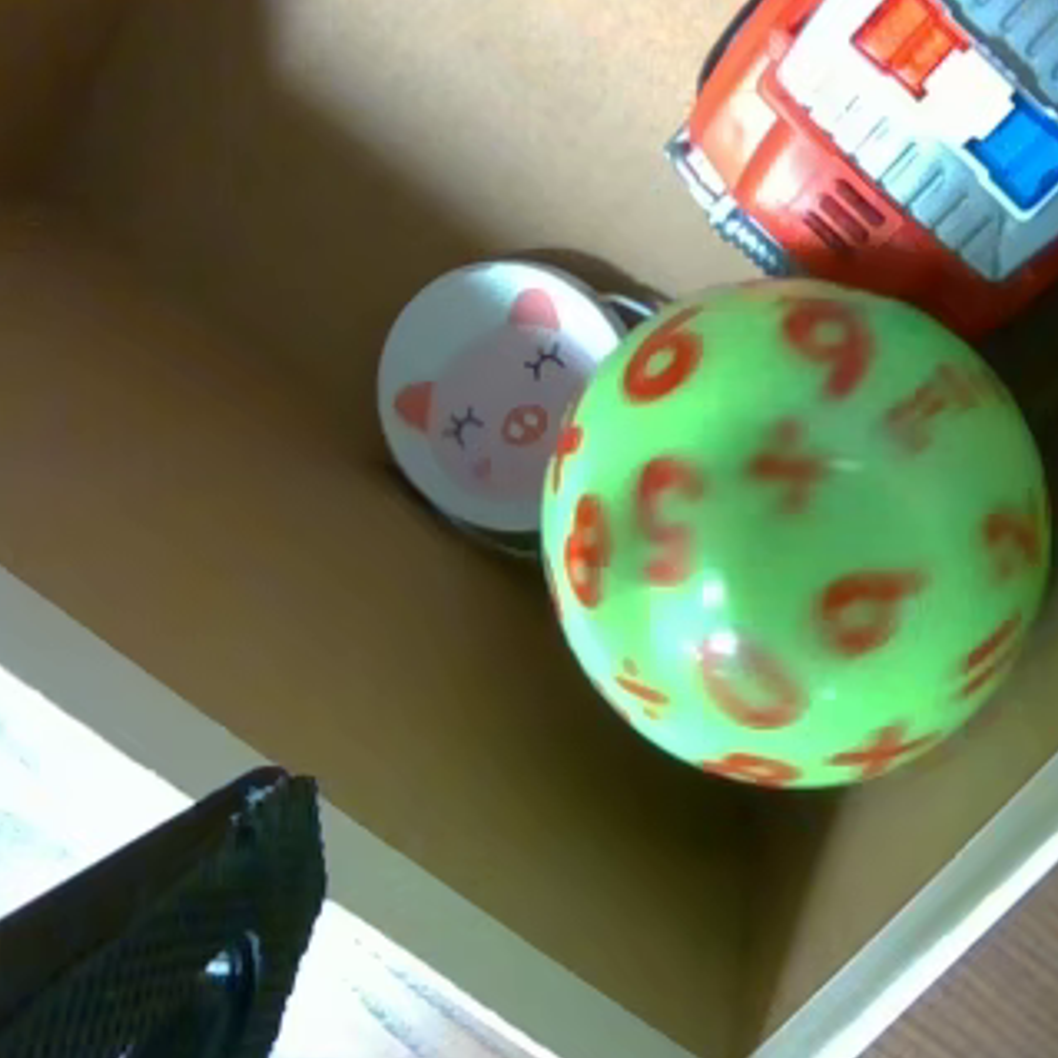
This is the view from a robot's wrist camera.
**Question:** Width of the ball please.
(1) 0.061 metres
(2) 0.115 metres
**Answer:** 1

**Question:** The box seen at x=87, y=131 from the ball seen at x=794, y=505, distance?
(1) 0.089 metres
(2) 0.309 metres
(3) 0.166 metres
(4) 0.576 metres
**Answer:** 3

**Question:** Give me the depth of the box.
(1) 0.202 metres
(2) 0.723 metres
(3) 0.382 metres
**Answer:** 1

